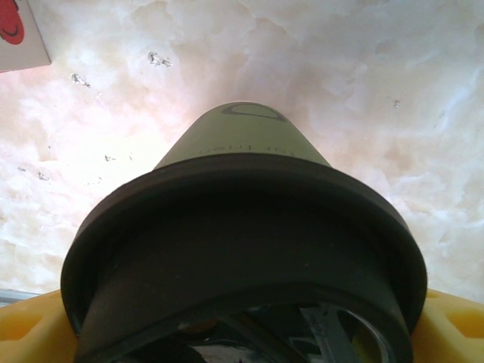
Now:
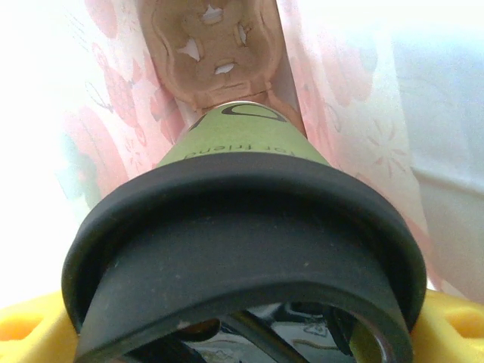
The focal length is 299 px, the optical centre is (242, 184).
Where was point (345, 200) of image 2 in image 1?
on the gripper
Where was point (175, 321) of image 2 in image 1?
on the gripper
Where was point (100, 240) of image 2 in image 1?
on the gripper
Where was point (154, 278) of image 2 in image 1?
on the gripper
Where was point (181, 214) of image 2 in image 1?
on the gripper
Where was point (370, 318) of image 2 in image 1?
on the gripper
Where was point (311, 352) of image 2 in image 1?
moved
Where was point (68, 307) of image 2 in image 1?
on the gripper
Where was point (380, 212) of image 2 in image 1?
on the gripper
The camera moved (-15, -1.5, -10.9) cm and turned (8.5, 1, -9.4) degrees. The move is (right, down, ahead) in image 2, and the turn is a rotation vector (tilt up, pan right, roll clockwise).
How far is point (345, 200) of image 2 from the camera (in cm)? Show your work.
Same point in image 1: it moves with the camera, so can't triangulate
Depth: about 5.9 cm
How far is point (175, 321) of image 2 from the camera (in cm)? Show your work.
Same point in image 1: it moves with the camera, so can't triangulate
Depth: about 5.0 cm
